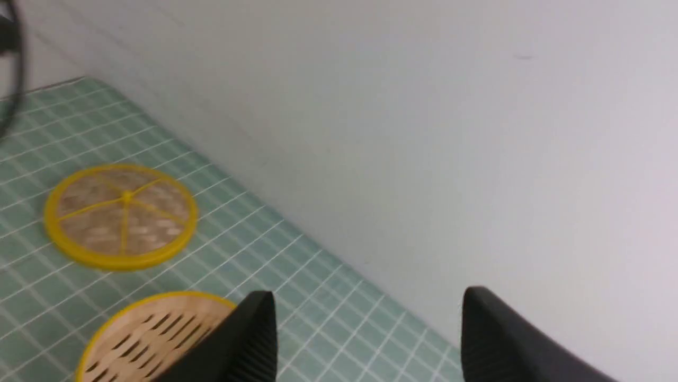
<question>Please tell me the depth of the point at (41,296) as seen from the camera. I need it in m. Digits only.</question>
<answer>0.66</answer>
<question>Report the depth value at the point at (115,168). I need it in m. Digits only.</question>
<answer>0.85</answer>
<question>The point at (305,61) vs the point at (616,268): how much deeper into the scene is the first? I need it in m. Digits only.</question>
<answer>0.11</answer>
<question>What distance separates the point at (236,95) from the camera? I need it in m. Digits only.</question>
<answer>0.87</answer>
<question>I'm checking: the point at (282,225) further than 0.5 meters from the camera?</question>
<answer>Yes.</answer>
